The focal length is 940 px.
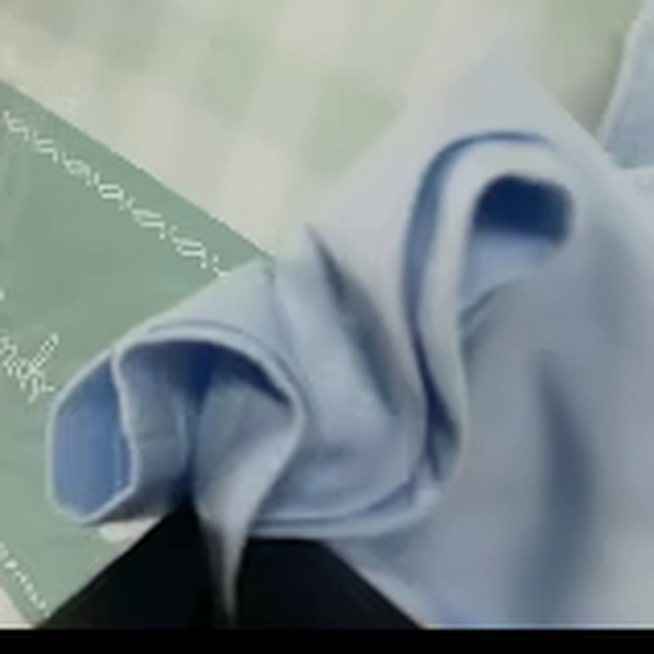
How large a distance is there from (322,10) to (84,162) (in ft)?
0.565

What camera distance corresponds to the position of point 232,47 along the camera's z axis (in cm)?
40.4

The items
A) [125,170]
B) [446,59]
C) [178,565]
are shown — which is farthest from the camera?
[125,170]

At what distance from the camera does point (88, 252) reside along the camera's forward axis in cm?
48.1

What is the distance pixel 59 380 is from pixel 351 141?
0.234m

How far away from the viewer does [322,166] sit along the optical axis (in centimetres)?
37.0

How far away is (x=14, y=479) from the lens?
1.773 feet

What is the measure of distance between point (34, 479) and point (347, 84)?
0.299 metres

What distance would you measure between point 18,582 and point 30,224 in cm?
21.1

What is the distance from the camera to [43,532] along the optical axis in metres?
0.520

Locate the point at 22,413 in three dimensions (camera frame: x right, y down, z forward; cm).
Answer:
(-17.7, 5.0, 53.3)

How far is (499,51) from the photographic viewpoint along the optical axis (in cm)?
31.6

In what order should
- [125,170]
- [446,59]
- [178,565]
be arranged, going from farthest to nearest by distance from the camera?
[125,170] → [446,59] → [178,565]

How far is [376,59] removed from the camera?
35.1 centimetres

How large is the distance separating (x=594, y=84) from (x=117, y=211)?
9.82 inches

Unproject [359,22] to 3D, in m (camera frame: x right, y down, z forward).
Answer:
(0.012, -0.113, 0.356)

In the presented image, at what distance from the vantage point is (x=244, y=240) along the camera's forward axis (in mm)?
401

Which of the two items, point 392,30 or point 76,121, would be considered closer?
point 392,30

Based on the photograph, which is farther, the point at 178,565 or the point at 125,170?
the point at 125,170

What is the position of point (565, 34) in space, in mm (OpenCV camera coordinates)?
(72, -90, 301)

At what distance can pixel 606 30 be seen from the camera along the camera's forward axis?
29.2 centimetres

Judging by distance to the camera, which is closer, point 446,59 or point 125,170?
point 446,59

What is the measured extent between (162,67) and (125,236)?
0.083 m
